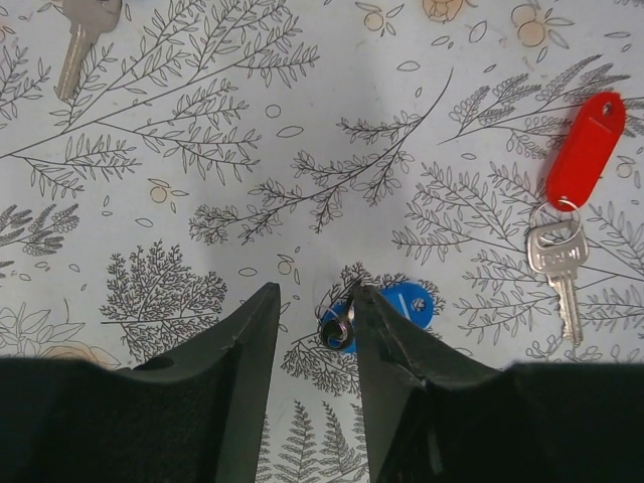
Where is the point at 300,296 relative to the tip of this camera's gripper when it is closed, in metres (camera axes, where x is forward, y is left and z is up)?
(0.023, 0.007, -0.003)

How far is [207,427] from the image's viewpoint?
61 millimetres

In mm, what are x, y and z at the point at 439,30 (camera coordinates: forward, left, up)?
(159, -47, 89)

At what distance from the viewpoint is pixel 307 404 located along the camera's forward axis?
17.6 cm

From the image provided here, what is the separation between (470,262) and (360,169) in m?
0.061

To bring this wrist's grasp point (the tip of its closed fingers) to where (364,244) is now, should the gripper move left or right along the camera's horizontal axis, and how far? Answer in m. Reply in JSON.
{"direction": "right", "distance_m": 0.021}

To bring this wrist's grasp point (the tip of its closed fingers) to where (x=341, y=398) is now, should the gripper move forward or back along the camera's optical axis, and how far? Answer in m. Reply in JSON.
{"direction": "forward", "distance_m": 0.026}

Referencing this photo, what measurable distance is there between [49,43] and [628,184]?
25.4 centimetres

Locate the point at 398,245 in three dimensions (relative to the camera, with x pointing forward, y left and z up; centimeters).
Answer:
(16.7, -3.2, 0.1)

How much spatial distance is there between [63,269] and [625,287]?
0.811ft

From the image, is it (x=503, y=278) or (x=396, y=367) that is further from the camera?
(x=503, y=278)

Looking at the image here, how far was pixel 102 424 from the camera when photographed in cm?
3.8

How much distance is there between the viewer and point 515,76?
0.159 m

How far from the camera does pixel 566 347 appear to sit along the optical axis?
0.167 metres

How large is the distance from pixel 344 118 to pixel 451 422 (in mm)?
138

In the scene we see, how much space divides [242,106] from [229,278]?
0.244ft

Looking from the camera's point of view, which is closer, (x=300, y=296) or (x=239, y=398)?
(x=239, y=398)

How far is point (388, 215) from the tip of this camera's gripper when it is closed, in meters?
0.048

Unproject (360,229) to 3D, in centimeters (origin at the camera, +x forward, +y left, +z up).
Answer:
(16.8, -1.5, 0.7)

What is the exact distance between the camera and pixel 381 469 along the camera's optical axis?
0.295 ft

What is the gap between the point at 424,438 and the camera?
57mm

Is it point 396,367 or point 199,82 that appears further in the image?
point 199,82

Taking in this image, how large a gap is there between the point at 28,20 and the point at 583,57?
0.770 ft

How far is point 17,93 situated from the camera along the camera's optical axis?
6.77 inches

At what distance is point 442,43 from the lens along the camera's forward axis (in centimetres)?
15.9
